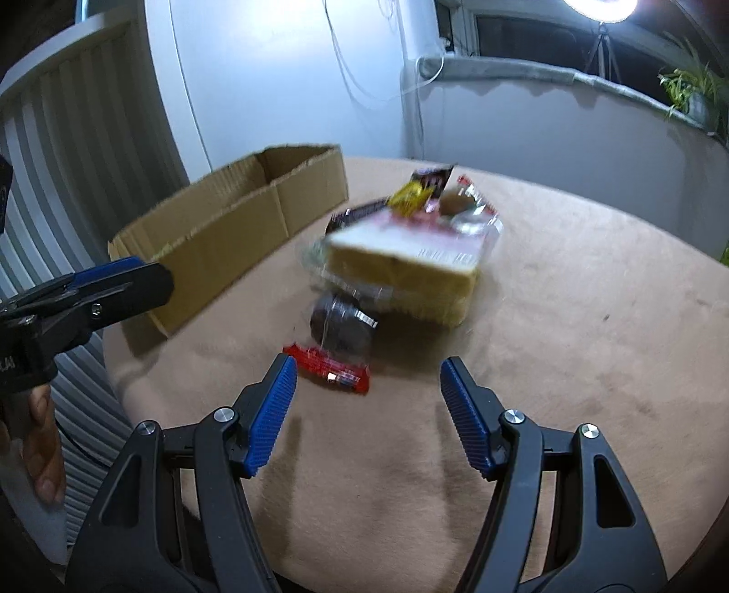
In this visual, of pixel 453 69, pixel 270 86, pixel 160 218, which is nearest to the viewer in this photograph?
pixel 160 218

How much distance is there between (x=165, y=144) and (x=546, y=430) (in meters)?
0.466

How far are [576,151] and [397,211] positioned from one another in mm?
670

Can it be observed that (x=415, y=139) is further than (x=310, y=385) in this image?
Yes

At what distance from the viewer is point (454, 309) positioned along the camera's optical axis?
0.127 metres

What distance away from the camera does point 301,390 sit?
0.146m

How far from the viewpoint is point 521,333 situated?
0.500 ft

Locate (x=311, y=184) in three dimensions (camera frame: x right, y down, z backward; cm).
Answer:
(-5.4, -10.4, -26.1)

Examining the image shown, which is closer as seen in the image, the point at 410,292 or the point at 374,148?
the point at 410,292

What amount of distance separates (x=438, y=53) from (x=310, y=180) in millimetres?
893

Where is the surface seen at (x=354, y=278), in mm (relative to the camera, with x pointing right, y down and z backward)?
(-6, -6, -140)

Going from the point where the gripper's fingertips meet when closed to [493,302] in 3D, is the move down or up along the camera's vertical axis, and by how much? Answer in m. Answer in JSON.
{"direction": "up", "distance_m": 0.028}

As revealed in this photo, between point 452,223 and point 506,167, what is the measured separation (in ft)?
2.153

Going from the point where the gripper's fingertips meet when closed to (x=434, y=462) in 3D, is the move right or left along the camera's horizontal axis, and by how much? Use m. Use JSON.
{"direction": "right", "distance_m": 0.030}

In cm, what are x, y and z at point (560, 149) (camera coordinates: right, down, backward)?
(49.9, -35.7, -52.6)

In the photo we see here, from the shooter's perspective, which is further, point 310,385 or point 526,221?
point 526,221

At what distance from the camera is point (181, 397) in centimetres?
14.6

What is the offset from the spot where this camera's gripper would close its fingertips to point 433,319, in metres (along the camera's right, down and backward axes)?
(0.032, -0.022, -0.004)

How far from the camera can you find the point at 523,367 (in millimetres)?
135

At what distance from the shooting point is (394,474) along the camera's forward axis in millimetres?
107

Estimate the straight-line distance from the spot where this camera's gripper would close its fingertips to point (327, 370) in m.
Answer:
0.028

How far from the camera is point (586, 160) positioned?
1.625 feet

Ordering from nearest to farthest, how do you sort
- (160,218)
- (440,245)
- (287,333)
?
(440,245) < (287,333) < (160,218)

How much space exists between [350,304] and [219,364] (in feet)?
0.325

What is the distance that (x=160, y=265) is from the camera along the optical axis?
0.095 m

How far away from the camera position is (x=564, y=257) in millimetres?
197

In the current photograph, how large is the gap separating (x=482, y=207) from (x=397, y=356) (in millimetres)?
117
